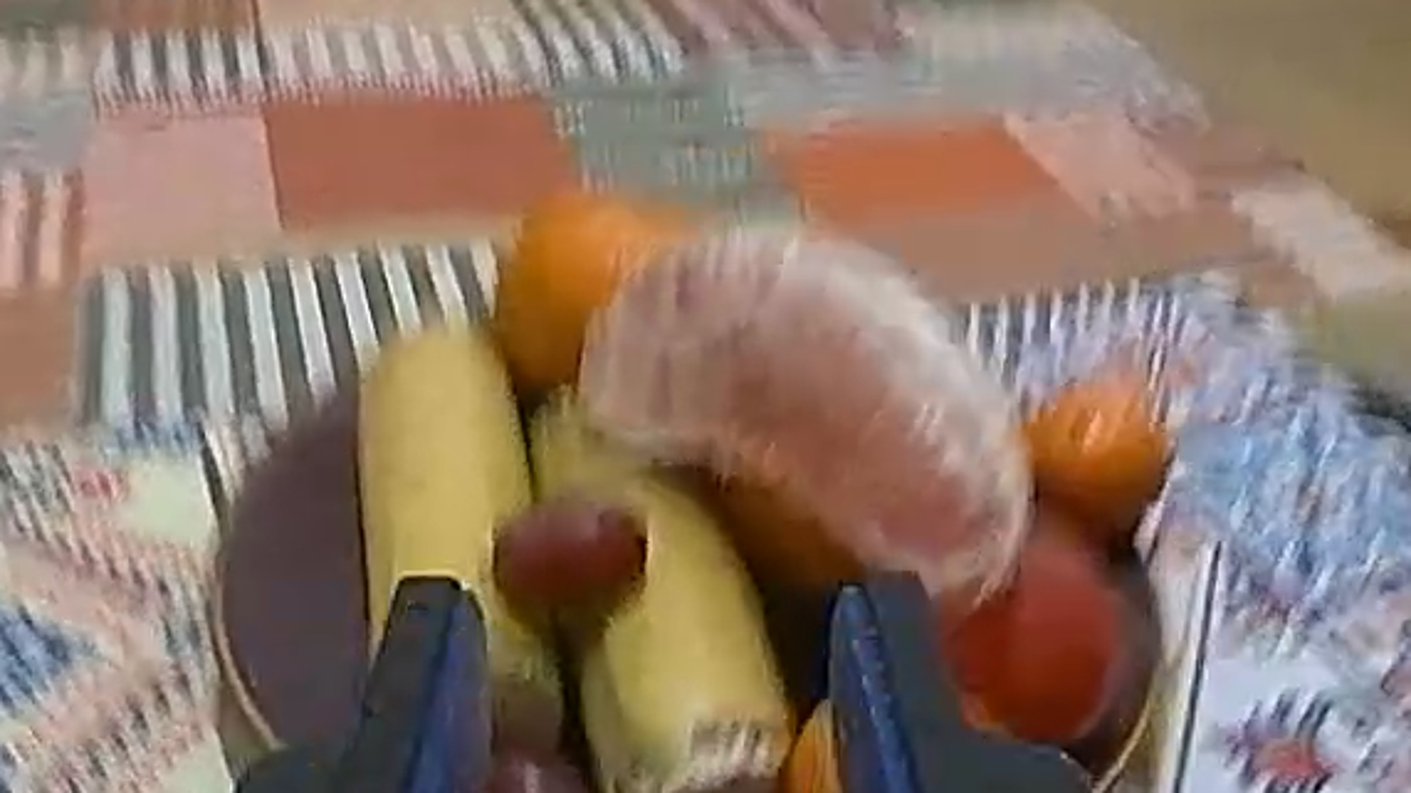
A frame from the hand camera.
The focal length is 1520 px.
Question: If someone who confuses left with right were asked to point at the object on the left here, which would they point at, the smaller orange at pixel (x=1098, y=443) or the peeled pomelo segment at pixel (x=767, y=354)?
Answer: the smaller orange

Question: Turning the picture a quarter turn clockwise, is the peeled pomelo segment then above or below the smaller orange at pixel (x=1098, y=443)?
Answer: above

